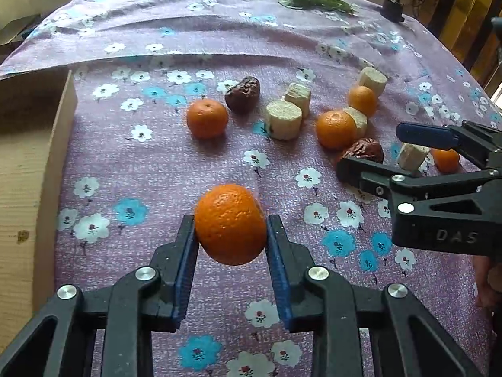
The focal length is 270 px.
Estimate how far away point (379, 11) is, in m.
0.578
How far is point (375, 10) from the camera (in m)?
0.574
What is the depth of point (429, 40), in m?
0.508
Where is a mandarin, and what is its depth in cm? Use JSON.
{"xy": [228, 217], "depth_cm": 10.1}
